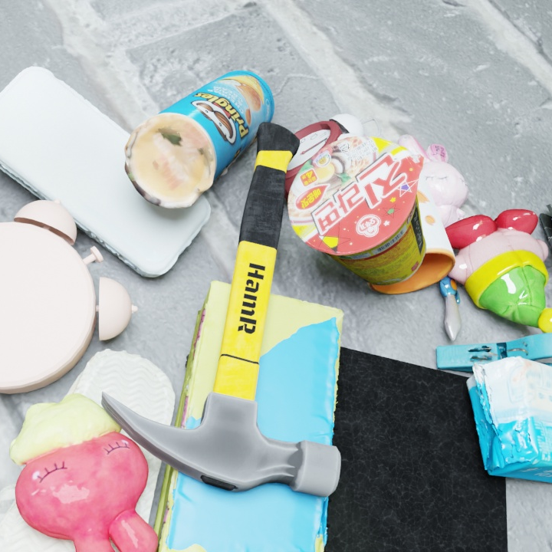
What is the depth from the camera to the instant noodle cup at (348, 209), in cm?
57.3
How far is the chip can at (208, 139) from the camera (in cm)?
63.2
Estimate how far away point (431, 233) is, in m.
0.63
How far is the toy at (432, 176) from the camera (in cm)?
73.4
